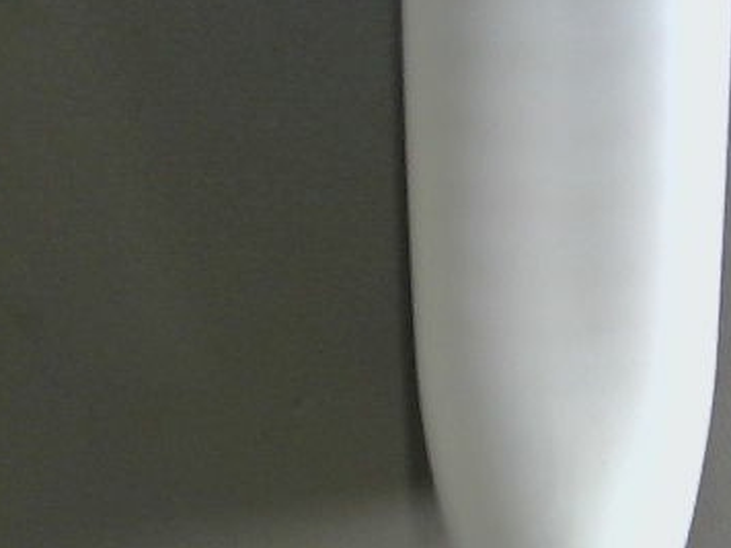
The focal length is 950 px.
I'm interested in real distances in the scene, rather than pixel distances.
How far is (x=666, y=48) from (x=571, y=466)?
0.049 m

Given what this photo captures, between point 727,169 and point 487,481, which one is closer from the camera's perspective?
point 487,481

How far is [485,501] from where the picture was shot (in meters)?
0.108

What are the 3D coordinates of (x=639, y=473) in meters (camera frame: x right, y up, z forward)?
(0.031, -0.023, 0.105)

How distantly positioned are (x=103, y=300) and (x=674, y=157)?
0.389 ft

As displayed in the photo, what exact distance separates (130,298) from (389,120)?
6.0 cm

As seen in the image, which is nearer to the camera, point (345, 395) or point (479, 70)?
point (479, 70)

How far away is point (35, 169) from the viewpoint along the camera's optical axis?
18.7cm

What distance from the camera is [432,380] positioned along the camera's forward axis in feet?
0.378

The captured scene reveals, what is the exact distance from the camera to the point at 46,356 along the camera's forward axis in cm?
19.0

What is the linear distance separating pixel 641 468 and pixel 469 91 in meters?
0.048

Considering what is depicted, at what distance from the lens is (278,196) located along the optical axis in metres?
0.182

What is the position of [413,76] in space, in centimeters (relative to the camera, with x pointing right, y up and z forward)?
(0.6, 2.4, 11.9)

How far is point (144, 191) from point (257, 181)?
2.1 centimetres

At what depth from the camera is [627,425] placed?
10.4 cm

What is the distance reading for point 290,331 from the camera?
0.184 meters

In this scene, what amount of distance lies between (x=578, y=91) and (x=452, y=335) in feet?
0.102

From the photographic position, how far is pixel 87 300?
0.188 meters

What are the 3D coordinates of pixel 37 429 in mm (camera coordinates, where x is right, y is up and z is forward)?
(-64, -31, 192)

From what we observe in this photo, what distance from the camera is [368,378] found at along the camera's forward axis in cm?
18.3

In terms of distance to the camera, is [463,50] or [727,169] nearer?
[463,50]
